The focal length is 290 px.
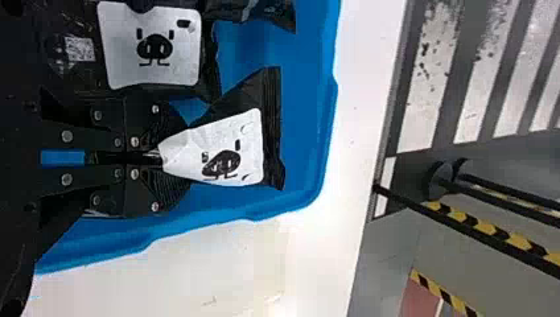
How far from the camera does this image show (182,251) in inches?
11.95

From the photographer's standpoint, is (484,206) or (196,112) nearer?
(196,112)

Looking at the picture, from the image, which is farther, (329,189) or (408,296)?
(408,296)

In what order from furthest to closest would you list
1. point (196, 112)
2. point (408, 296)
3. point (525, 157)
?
point (525, 157), point (408, 296), point (196, 112)

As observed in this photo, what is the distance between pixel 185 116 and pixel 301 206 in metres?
0.14

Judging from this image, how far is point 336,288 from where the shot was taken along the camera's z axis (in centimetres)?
48.2

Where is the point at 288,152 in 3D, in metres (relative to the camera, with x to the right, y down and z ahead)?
(0.008, -0.005, 0.282)

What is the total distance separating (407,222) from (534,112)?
218.3 cm

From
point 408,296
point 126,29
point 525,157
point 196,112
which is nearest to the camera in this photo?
point 126,29

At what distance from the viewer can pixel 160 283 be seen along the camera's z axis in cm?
30.1

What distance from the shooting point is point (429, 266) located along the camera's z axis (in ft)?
7.62

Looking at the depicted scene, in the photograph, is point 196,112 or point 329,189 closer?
point 196,112

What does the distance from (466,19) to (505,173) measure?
210.6cm

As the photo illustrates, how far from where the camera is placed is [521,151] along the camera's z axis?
124.93 inches

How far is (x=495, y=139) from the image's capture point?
2678 mm

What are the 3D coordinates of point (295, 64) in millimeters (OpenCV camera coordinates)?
(14, -85, 260)

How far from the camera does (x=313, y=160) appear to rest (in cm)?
26.7

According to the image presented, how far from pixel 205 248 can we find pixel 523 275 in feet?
7.53

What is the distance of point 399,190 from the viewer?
1.99 m

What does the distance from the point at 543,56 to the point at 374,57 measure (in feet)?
11.27

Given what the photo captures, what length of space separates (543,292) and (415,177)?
0.98 metres

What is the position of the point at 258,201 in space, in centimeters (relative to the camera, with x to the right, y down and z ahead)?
(-1.9, 3.8, 24.9)

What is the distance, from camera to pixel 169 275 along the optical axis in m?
0.30
